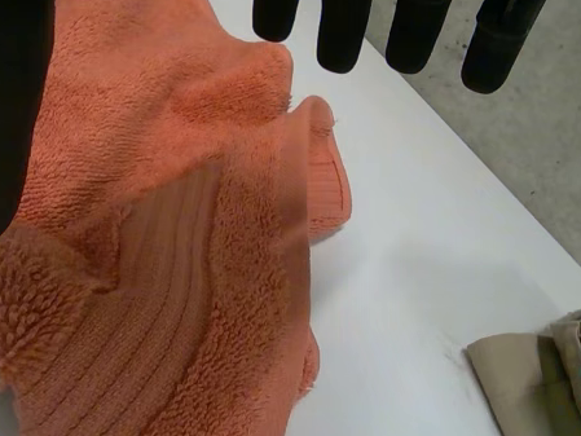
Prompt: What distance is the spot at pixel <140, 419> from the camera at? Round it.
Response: 0.12 m

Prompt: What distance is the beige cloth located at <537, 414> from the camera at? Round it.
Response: 0.29 m

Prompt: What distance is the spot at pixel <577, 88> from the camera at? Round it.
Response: 0.58 m

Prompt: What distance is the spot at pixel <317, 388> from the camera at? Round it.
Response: 0.23 m

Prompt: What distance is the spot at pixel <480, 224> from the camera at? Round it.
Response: 0.49 m

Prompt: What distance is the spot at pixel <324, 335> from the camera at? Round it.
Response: 0.25 m

